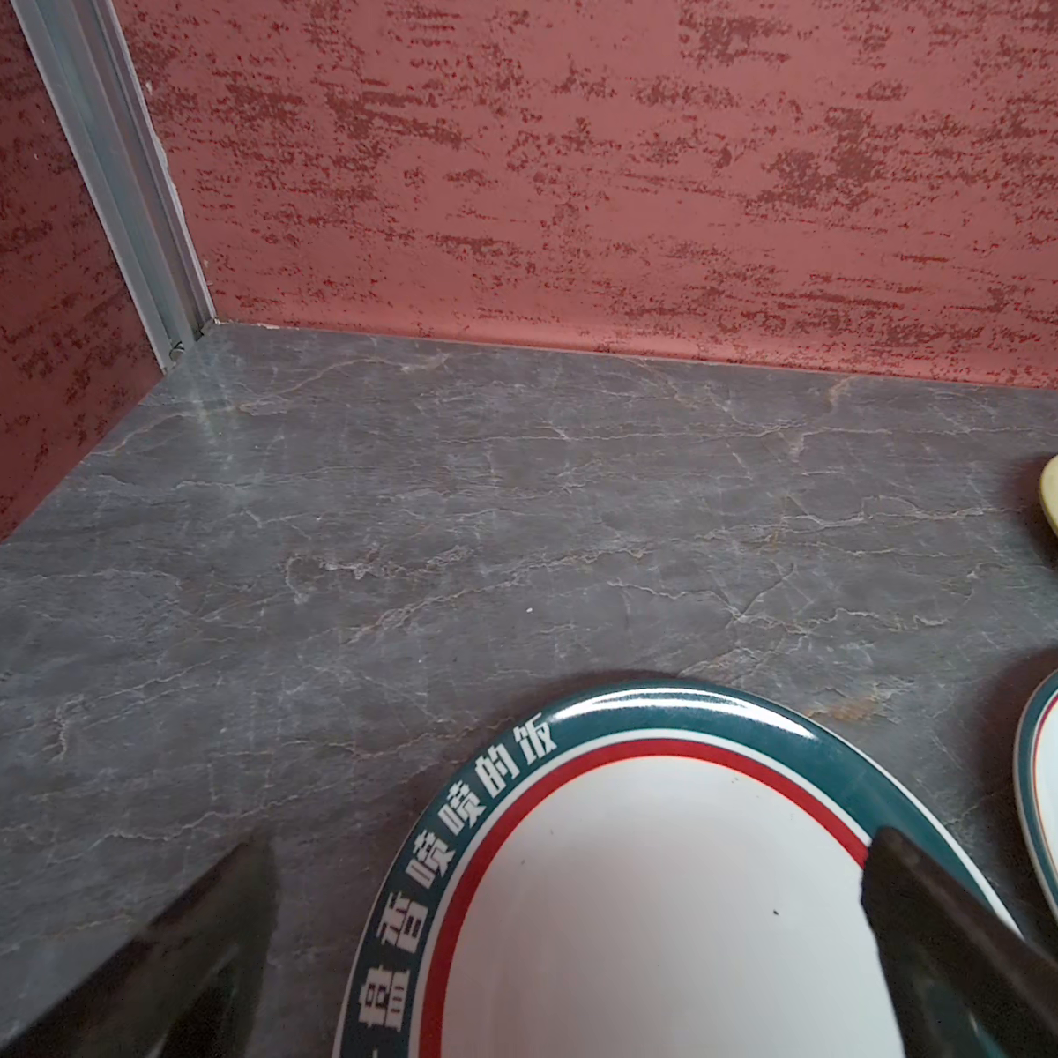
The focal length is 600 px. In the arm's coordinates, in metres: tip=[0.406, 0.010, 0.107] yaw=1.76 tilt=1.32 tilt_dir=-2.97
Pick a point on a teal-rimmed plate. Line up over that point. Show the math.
Teal-rimmed plate: at (645, 871)
Where the gripper would land: (542, 1026)
Gap right in the picture ≈ 0.031 m
Gap up in the picture ≈ 0.034 m
Picture right, in the arm's axes = (cos(yaw), sin(yaw)) = (cos(1.76), sin(1.76)) = (-0.188, 0.982)
Picture up, in the arm's axes = (-sin(yaw), cos(yaw)) = (-0.982, -0.188)
Move = gap right × picture right + gap up × picture up = 0.031 × (-0.188, 0.982) + 0.034 × (-0.982, -0.188) = (-0.039, 0.024) m
New position = tip + move = (0.406, 0.010) + (-0.039, 0.024) = (0.367, 0.034) m
Distance to move = √((-0.039)² + 0.024²) = 0.046 m
Lined up already (within 0.02 m)? 0.046 ≥ 0.02, so no
